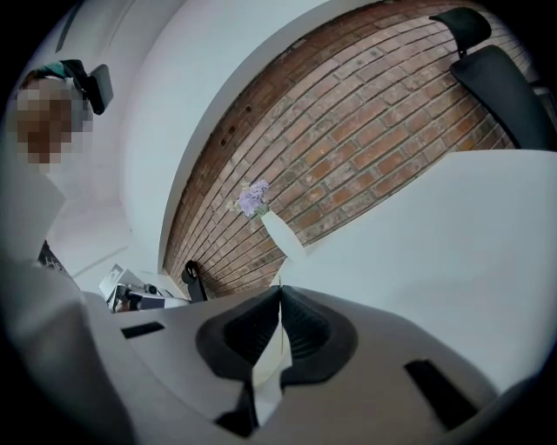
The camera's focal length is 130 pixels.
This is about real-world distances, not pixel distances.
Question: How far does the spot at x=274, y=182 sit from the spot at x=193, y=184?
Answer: 22.4 in

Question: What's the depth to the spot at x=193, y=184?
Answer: 28.9 in

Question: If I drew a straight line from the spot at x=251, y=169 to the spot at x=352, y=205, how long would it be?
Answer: 17.5 in

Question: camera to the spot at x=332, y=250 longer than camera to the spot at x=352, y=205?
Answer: no

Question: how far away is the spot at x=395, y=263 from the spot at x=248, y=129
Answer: 26.1 in

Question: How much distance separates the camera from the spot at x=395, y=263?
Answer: 7.2 in

